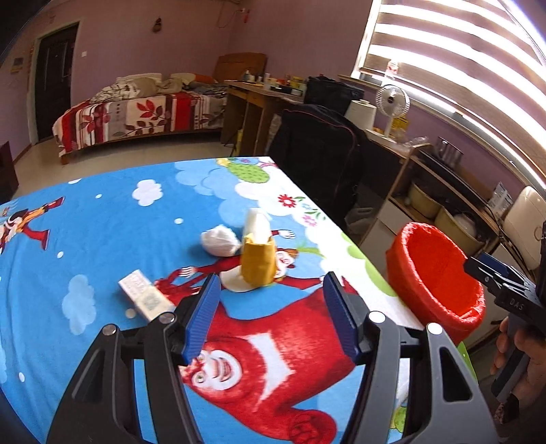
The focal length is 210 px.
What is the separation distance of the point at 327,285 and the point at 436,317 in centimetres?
27.3

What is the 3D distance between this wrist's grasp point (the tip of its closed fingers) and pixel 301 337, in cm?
12.0

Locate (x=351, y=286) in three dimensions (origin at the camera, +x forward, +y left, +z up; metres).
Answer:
(0.274, -0.114, -0.088)

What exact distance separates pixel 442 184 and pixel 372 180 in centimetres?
44.2

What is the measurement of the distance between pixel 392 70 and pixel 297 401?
1453 mm

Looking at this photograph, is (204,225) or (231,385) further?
(204,225)

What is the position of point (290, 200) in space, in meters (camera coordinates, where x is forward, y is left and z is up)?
(0.409, -0.037, 0.047)

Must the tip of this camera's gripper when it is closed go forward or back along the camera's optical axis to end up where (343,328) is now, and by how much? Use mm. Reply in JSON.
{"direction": "back", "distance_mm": 52}

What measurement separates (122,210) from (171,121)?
1916 millimetres

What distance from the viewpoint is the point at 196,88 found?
223.5 cm

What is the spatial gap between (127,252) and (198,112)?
206.0 cm

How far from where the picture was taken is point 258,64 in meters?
1.793

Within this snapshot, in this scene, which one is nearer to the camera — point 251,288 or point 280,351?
point 280,351

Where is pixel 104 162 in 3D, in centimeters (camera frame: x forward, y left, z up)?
(145.3, 158.6, 59.3)

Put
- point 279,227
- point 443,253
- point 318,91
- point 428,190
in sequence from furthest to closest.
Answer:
point 318,91
point 428,190
point 443,253
point 279,227

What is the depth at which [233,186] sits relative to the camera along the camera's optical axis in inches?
15.95

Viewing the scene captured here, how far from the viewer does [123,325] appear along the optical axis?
0.534 ft

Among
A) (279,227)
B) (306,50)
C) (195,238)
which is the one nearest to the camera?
(195,238)

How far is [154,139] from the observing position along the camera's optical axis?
196.3 centimetres

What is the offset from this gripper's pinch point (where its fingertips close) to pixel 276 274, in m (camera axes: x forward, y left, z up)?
(0.137, -0.006, -0.029)

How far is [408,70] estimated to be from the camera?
77.8cm

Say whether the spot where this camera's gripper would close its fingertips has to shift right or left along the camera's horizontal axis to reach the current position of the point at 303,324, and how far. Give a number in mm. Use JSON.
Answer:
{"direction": "right", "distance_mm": 37}

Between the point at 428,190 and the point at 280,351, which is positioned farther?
the point at 428,190

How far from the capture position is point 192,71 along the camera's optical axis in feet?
8.337

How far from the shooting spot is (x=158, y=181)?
370mm

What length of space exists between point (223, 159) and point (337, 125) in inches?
21.93

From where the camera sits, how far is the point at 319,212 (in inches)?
15.77
